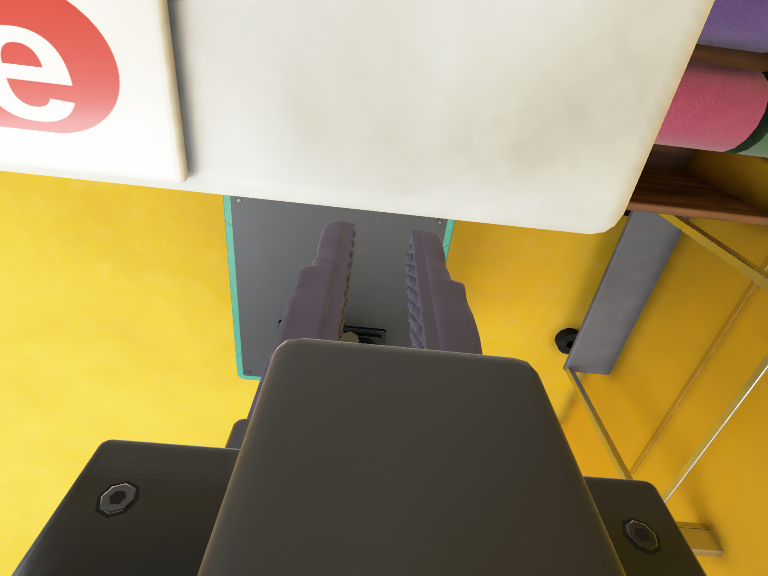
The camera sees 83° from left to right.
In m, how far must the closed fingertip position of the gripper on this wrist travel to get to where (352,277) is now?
0.643

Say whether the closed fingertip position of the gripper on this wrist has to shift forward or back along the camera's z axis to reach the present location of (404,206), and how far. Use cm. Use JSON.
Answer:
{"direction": "forward", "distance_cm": 4.6}

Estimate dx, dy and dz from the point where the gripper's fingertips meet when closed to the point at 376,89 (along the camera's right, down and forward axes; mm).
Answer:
(-2, -68, 17)

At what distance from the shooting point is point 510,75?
18.2 centimetres

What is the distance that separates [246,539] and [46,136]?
22.3 cm

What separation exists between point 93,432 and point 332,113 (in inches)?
62.56

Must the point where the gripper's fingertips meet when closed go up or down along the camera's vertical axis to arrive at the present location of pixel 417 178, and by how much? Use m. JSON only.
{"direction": "up", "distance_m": 0.035}

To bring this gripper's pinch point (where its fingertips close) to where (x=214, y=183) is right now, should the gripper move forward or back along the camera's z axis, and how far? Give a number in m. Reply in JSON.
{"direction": "forward", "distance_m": 0.040}

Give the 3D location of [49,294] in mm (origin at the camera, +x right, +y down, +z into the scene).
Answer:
(-854, 17, 1115)

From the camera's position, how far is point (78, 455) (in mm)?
1444

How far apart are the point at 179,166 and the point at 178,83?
1.34 inches

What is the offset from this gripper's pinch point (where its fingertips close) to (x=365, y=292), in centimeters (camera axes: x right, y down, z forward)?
(-3.4, 2.5, 65.7)

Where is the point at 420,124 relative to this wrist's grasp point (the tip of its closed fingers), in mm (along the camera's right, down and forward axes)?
(17, -56, 24)

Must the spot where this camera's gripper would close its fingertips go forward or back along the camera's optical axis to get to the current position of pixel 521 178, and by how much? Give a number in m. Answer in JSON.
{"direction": "forward", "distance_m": 0.037}

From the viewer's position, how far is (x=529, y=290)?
1.107m

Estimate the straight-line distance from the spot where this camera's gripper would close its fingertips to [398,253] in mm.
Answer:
616

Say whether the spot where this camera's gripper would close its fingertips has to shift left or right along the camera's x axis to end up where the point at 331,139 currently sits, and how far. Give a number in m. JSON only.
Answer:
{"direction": "left", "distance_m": 0.022}

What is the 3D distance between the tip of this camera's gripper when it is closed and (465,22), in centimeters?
9.5

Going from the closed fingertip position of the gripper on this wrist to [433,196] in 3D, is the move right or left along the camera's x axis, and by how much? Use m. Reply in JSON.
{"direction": "right", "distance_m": 0.025}

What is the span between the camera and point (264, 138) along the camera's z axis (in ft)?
0.641
